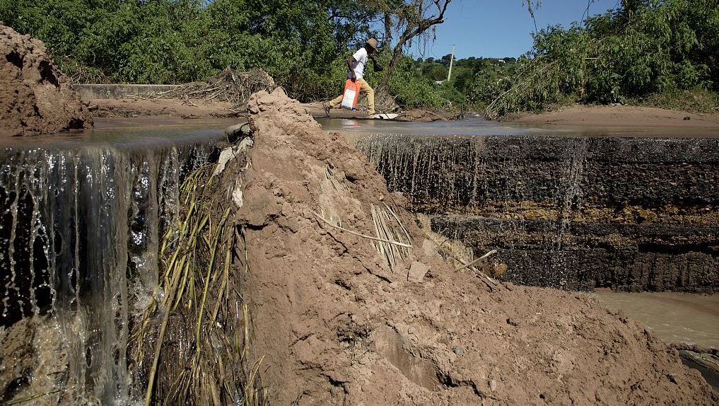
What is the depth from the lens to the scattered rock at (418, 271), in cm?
294.9
